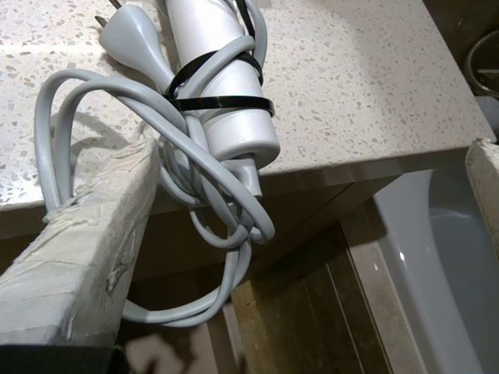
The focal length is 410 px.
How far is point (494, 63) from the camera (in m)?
0.83
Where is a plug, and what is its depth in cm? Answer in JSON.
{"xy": [129, 40], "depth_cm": 21.3}
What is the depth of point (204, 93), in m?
0.19
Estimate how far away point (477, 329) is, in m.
0.55
